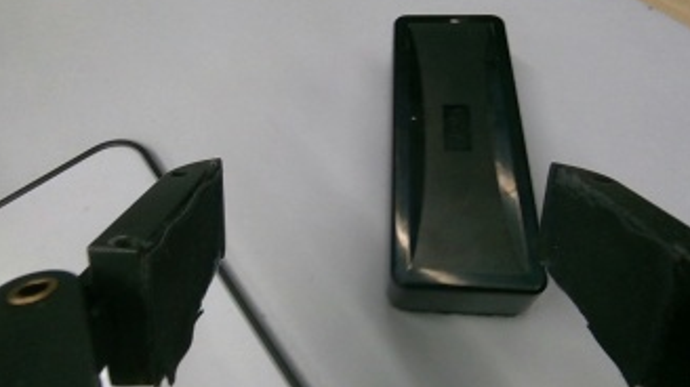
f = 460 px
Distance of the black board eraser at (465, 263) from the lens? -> about 14.7 cm
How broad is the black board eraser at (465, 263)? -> about 4.8 cm
